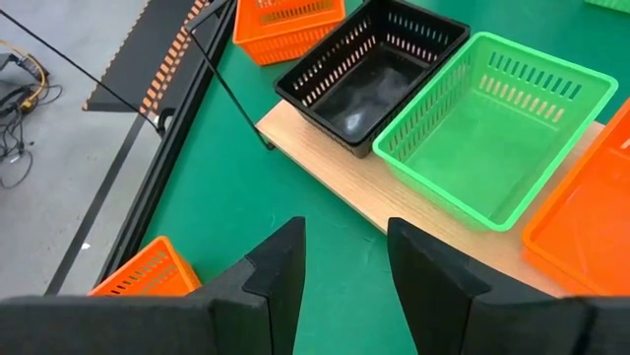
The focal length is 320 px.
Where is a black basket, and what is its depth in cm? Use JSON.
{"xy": [364, 72], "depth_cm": 36.7}
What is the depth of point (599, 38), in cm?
37.9
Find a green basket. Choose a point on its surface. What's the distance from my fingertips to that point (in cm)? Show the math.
Where the fingertips would meet: at (346, 236), depth ≈ 11.0 cm
Green basket: at (479, 138), depth ≈ 30.2 cm
Ahead = object depth − fingertip depth = 30.2 − 11.0 = 19.2 cm
Right of the fingertips ≈ 14.5 cm
Down from the fingertips ≈ -6.0 cm
Total distance = √(ahead² + right² + down²) = √(19.2² + 14.5² + (-6.0)²) = 24.8 cm
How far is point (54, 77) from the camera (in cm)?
234.7
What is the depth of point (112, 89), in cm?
201.2
